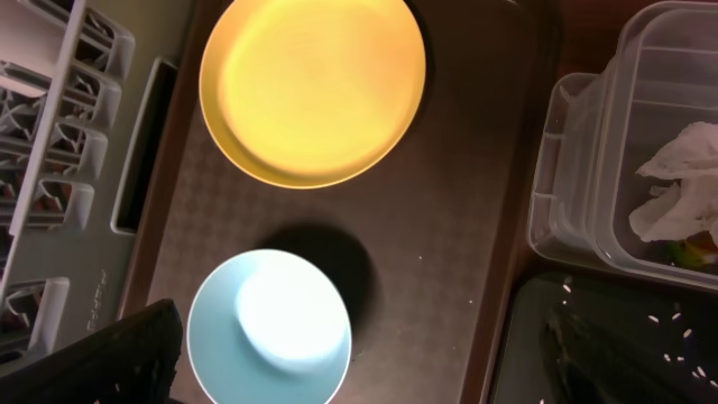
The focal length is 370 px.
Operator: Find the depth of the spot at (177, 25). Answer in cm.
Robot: 30.7
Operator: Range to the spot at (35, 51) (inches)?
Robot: 10.9
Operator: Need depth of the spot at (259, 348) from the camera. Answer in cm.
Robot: 28.6
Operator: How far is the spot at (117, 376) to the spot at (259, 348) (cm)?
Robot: 23.1
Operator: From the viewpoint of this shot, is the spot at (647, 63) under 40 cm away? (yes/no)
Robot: Yes.
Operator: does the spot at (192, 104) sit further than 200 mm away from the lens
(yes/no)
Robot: Yes.
